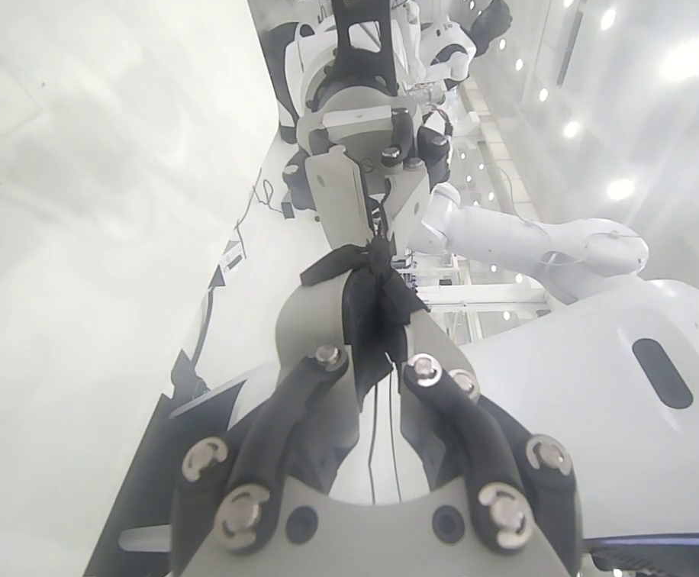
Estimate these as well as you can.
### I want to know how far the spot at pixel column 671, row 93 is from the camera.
about 335.5 cm

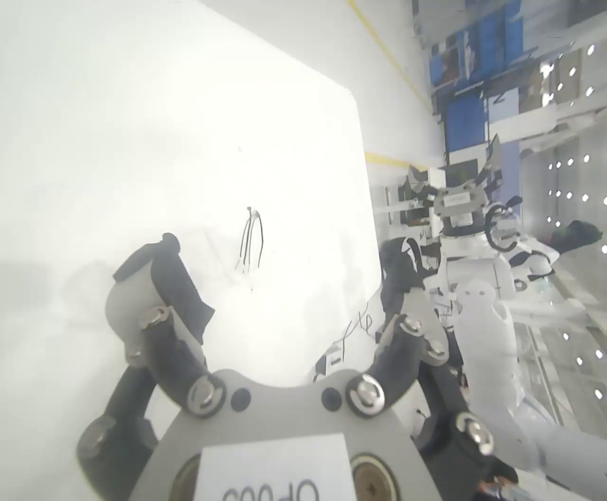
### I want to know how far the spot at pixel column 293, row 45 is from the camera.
about 158.4 cm

